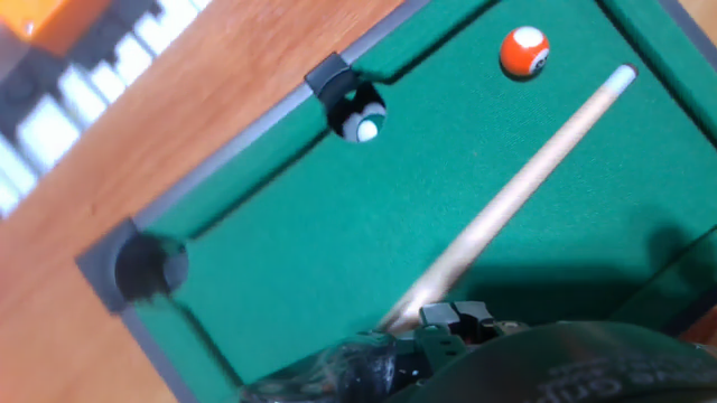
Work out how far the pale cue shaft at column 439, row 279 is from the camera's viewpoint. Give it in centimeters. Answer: 27.9 centimeters from the camera.
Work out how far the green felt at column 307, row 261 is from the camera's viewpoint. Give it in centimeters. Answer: 29.2 centimeters from the camera.
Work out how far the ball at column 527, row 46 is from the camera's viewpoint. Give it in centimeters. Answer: 28.2 centimeters from the camera.
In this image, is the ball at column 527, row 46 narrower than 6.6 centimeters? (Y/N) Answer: Y
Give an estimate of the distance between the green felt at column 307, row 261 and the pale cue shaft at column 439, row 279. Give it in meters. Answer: About 0.076 meters.
